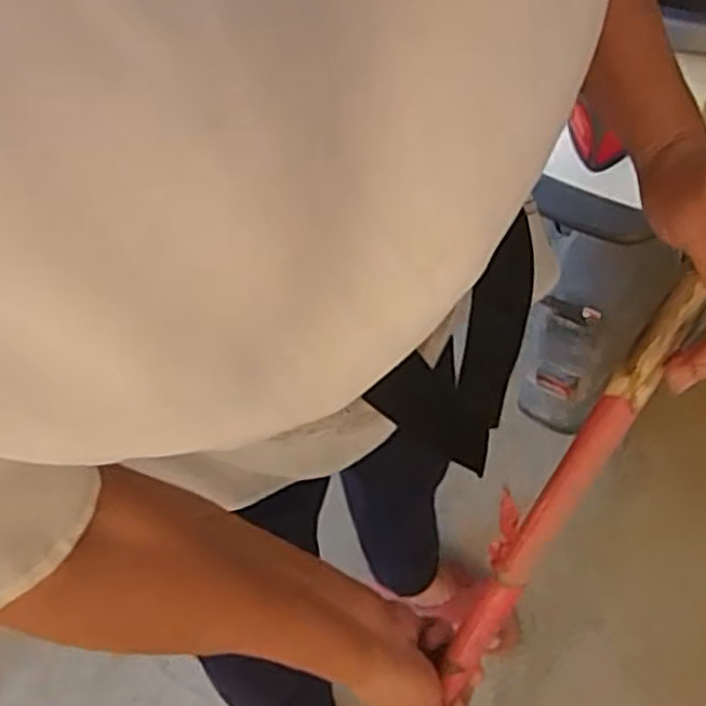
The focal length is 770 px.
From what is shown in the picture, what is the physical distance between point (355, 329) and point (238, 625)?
185 mm

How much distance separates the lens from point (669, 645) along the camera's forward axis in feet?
3.253

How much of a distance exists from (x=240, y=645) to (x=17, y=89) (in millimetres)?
296

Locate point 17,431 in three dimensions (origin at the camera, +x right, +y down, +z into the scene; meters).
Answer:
(-0.082, 0.020, 0.213)

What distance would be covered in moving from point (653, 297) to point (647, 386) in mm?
610

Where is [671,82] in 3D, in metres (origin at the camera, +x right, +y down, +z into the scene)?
(0.156, -0.130, 0.352)

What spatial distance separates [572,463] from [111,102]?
312 millimetres

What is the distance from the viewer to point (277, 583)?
1.302ft

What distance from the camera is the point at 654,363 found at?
35.7cm

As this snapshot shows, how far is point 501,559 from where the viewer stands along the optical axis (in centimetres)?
44.0

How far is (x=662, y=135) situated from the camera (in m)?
0.352

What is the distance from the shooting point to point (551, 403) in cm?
96.6

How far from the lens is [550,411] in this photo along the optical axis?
967 mm

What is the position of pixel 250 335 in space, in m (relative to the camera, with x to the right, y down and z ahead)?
(-0.028, -0.005, 0.236)

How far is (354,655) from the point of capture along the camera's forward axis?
0.426 metres

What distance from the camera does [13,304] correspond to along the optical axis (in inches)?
7.05

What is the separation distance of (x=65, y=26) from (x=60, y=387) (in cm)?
8.7
